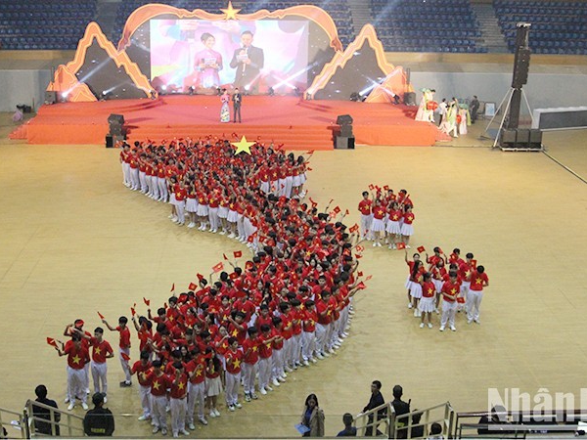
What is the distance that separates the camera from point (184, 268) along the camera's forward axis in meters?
17.4

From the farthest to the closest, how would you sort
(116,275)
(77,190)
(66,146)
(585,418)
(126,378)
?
(66,146) → (77,190) → (116,275) → (126,378) → (585,418)

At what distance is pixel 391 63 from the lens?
37.5m

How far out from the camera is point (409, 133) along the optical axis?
29.5 meters

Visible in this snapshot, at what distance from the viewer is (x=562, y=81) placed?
36203mm

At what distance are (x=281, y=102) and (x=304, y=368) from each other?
20985 millimetres

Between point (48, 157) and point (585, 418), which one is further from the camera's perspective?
point (48, 157)

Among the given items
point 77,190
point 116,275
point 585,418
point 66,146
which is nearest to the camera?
point 585,418

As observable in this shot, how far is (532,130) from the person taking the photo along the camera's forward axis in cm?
2886

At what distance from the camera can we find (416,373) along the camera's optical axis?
1326 cm

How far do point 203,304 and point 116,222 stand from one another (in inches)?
322

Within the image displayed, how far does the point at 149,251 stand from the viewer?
18316 millimetres

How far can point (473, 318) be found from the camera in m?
15.1

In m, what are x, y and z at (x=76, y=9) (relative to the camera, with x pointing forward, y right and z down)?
(39.98, -10.60, -10.32)

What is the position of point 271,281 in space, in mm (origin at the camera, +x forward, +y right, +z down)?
(13746, -368, 1020)

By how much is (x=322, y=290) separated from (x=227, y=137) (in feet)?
50.3

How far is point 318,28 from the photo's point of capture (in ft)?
109

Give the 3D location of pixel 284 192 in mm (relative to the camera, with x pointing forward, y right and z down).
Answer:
(21443, -243, -725)

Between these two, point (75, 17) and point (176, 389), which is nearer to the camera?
point (176, 389)

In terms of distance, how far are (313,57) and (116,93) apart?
8066 millimetres

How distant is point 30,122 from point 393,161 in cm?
1300

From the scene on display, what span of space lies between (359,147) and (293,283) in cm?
1617

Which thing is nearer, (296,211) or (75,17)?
(296,211)
